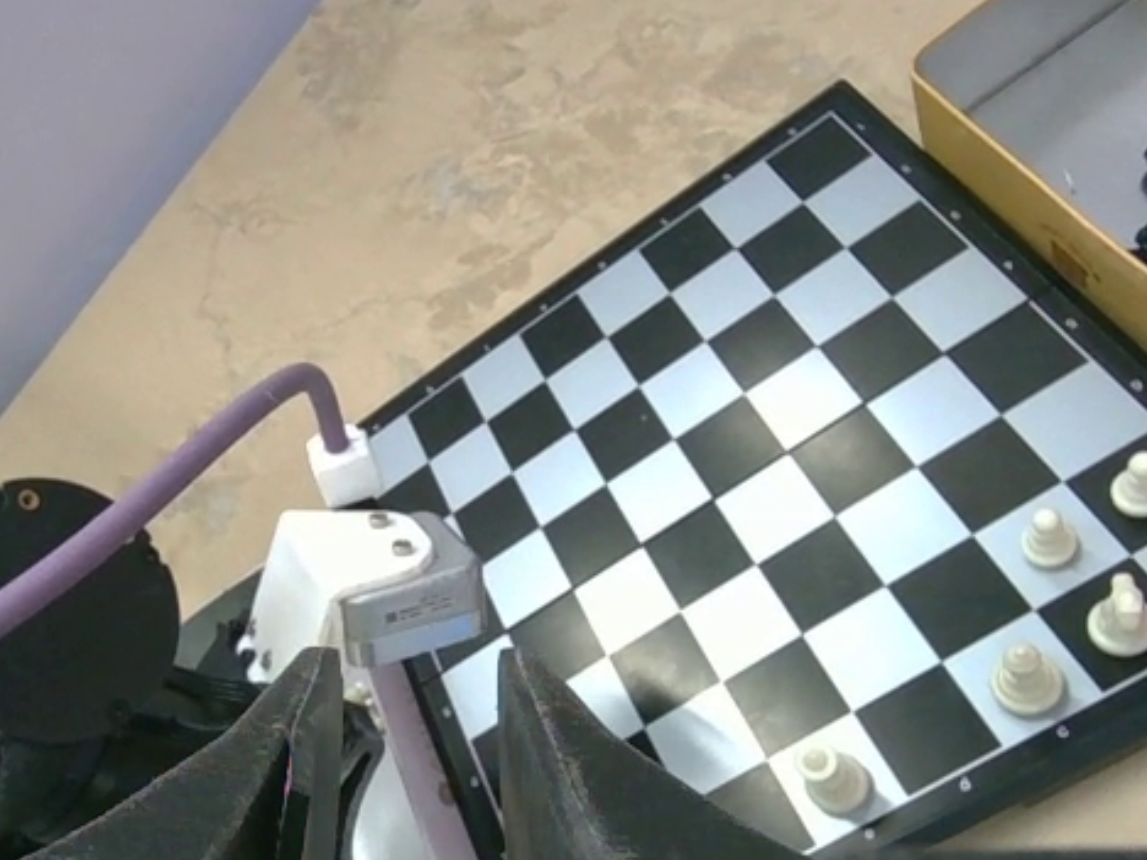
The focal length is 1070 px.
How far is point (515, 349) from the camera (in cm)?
47.7
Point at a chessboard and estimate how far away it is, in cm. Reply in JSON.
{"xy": [795, 493], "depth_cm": 38.4}
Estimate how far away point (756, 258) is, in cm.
43.1
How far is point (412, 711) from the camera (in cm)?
42.5
